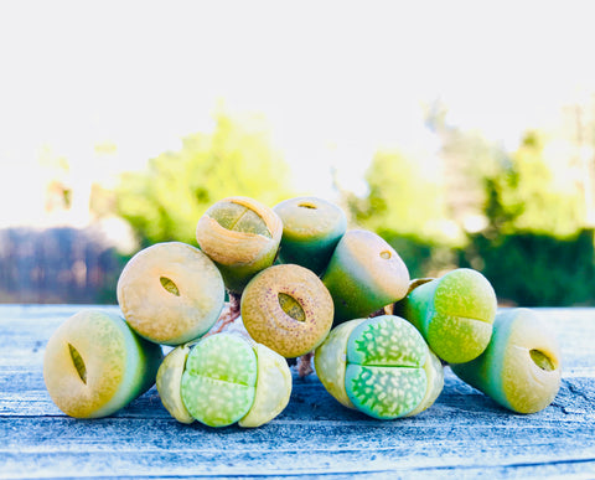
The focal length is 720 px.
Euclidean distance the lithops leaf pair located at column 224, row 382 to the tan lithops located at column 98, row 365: 27 millimeters
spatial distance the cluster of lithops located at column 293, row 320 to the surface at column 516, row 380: 53 millimeters
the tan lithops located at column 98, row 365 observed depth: 153 millimeters
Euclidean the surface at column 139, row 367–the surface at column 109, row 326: 12 millimeters
